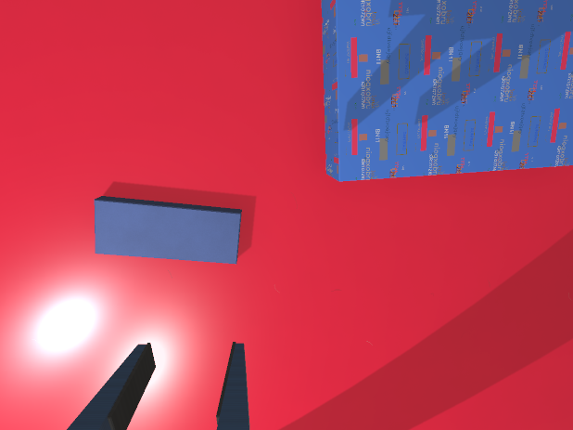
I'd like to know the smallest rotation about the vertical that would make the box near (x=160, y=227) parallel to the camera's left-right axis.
7°
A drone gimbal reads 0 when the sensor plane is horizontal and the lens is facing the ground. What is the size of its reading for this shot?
15°
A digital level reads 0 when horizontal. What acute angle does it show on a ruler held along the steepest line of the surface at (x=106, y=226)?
0°
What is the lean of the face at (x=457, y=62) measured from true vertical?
90°
